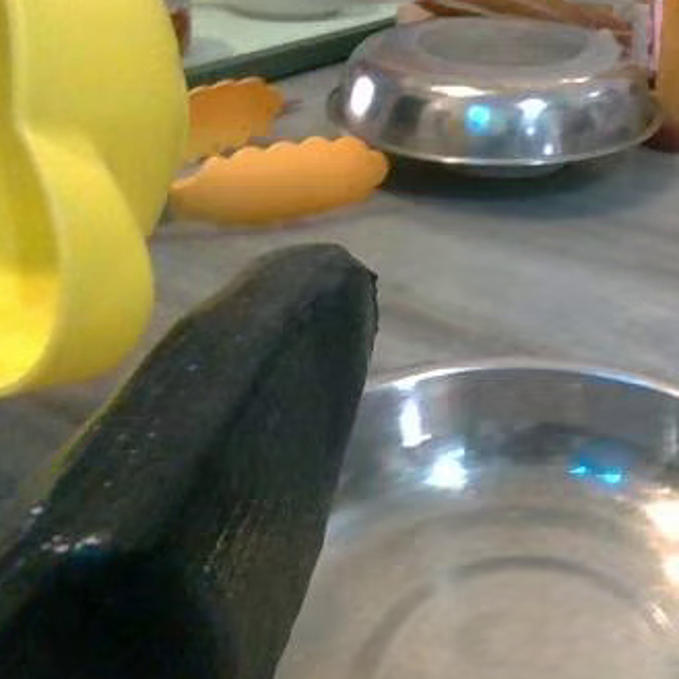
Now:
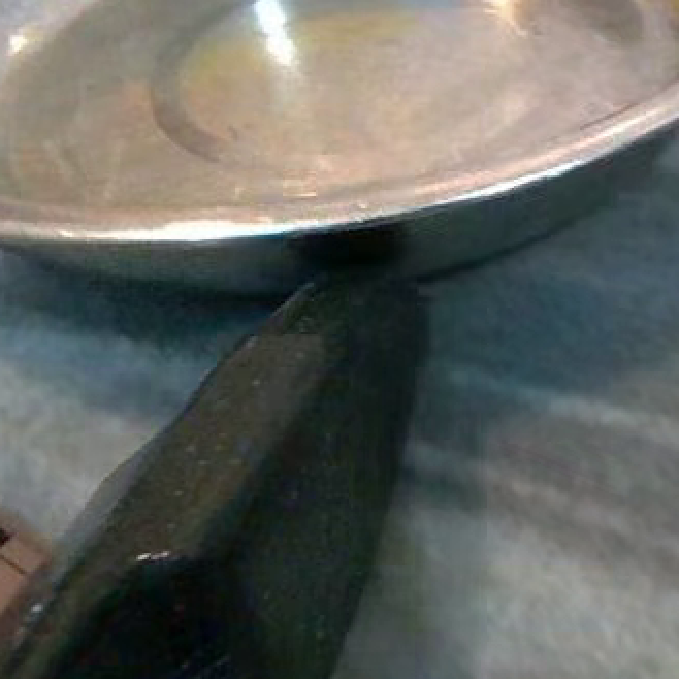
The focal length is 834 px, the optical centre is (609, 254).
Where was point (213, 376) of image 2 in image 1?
on the gripper
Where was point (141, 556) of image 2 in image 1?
on the gripper
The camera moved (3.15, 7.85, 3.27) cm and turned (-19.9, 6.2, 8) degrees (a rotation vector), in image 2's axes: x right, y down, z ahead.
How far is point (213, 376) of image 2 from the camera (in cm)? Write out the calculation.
Match in image 1: it moves with the camera, so can't triangulate
Depth: about 7.0 cm
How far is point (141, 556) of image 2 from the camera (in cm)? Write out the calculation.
Match in image 1: it moves with the camera, so can't triangulate
Depth: about 5.5 cm
